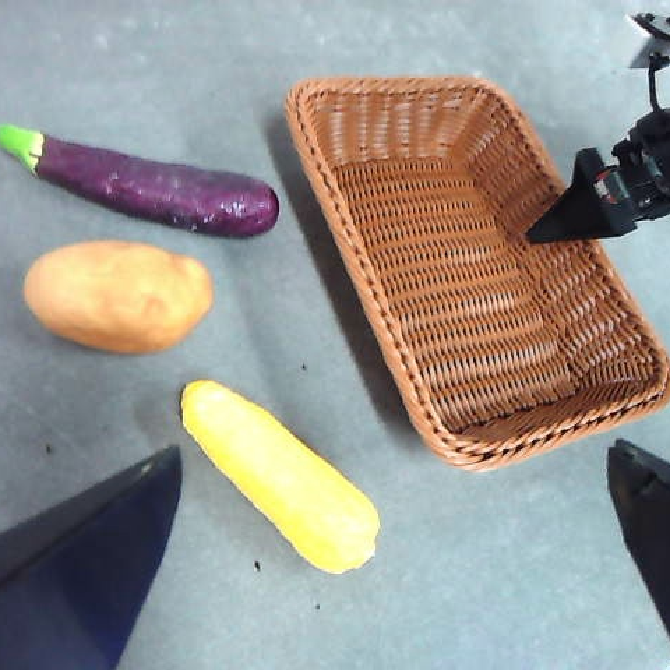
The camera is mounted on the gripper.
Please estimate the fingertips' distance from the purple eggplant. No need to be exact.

32 centimetres

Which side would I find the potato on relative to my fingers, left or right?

left

